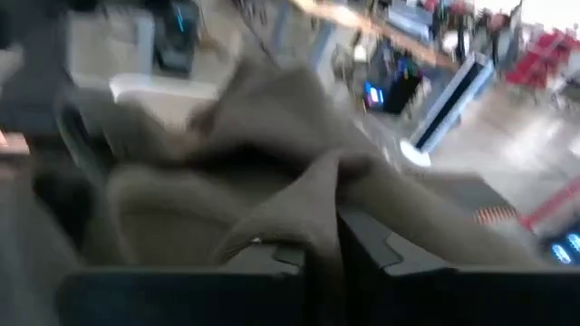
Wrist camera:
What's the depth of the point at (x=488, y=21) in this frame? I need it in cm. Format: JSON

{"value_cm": 325.0}

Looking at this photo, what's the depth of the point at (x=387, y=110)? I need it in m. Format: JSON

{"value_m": 3.526}

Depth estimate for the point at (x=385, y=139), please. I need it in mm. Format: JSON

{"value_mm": 3034}

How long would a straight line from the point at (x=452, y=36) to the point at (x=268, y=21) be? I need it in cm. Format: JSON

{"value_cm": 206.2}

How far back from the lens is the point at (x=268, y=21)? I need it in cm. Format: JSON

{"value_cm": 344.9}

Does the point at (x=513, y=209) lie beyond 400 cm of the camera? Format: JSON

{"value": false}

